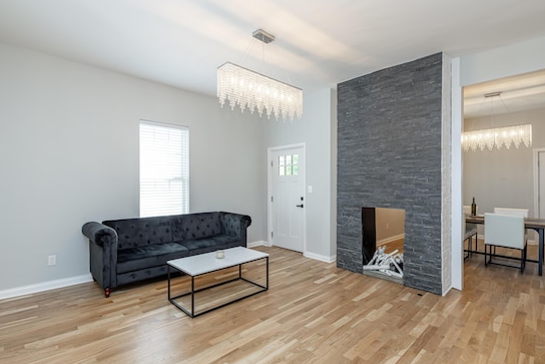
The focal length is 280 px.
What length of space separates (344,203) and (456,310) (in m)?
1.94

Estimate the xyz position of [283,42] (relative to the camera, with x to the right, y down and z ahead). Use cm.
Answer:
(12, -150, 316)

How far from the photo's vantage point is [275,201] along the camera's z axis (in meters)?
5.70

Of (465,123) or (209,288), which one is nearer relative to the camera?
(209,288)

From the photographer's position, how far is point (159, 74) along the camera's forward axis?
4065 mm

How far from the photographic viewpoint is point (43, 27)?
9.51 ft

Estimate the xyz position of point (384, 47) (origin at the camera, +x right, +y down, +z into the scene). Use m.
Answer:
(1.25, -1.50, 3.26)

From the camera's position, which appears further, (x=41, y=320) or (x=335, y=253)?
(x=335, y=253)

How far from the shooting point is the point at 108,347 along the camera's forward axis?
87.6 inches

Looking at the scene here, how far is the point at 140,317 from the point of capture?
8.94ft

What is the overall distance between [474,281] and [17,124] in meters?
5.91

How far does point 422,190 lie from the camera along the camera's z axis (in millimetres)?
3458

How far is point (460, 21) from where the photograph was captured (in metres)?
2.75

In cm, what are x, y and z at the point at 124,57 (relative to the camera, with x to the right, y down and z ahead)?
(-178, -149, 354)

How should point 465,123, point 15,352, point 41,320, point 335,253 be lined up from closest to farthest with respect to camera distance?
1. point 15,352
2. point 41,320
3. point 335,253
4. point 465,123

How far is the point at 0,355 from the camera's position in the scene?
6.97ft

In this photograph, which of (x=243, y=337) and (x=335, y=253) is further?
(x=335, y=253)

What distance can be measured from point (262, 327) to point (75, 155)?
3.12m

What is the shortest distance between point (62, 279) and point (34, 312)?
0.72 m

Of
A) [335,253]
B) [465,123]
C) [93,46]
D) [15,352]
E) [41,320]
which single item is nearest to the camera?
[15,352]

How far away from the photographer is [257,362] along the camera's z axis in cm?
203

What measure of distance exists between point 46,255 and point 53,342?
1.51 m

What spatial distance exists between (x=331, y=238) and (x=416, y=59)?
2.74 m
